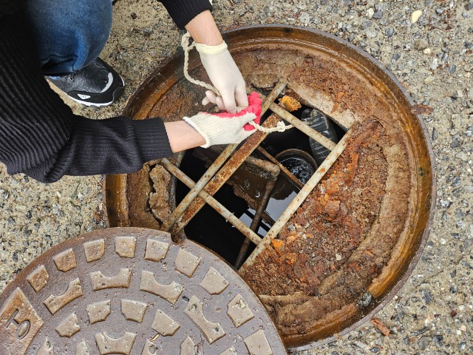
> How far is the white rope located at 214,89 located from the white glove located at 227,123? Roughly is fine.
10cm
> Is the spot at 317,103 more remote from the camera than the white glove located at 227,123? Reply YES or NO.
YES
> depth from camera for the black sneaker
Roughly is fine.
108cm
